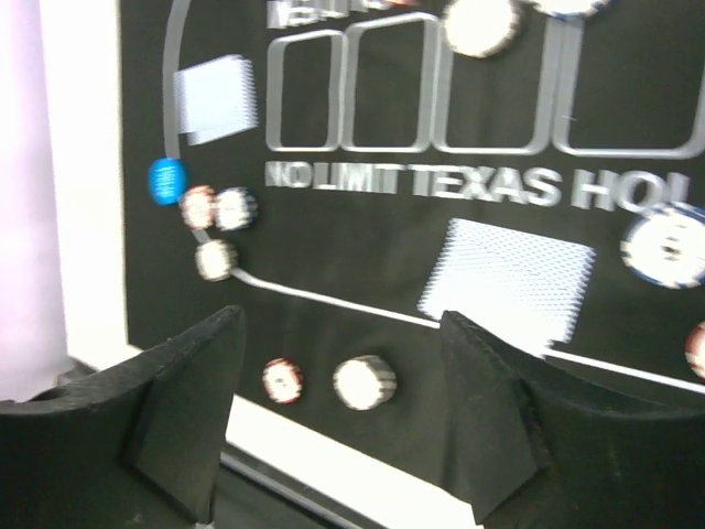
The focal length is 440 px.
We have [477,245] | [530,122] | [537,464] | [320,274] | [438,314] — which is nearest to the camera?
[537,464]

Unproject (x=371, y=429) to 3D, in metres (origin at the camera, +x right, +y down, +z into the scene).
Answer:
(0.018, 0.141, 0.366)

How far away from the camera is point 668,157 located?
9.14 inches

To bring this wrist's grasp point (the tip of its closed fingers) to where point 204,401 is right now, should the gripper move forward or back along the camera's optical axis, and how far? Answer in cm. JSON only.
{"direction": "back", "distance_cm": 4.0}

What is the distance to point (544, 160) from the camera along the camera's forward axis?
267 mm

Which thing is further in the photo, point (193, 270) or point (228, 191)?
point (193, 270)

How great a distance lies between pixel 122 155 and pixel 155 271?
14.9cm

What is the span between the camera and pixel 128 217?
0.539 metres

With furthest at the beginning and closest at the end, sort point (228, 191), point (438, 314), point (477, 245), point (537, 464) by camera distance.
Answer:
point (228, 191) → point (438, 314) → point (477, 245) → point (537, 464)

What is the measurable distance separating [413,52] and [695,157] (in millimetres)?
184

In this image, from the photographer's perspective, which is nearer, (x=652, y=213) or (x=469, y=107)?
(x=652, y=213)

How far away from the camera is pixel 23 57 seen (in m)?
0.615

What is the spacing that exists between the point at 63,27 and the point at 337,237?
51.9cm

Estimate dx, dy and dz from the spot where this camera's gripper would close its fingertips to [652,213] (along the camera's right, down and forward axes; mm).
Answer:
(162, -45, 76)

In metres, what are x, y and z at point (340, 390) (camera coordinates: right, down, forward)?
(-0.007, 0.102, 0.347)

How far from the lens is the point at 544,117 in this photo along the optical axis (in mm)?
264

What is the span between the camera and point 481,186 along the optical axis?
0.954 ft

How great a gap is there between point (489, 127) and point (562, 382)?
0.764ft

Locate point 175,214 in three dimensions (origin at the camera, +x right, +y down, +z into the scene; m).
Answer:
(-0.195, -0.054, 0.483)

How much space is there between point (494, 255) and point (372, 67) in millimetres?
166

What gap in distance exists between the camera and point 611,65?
242 mm

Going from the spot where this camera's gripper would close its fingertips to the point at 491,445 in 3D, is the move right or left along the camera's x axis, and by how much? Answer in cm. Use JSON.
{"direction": "right", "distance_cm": 3.5}

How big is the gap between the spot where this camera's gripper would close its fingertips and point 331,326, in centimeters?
23.1

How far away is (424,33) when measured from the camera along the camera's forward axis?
0.984ft

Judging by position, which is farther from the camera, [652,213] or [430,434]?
[430,434]

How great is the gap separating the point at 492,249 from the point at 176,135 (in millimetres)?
357

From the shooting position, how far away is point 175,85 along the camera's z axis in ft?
1.501
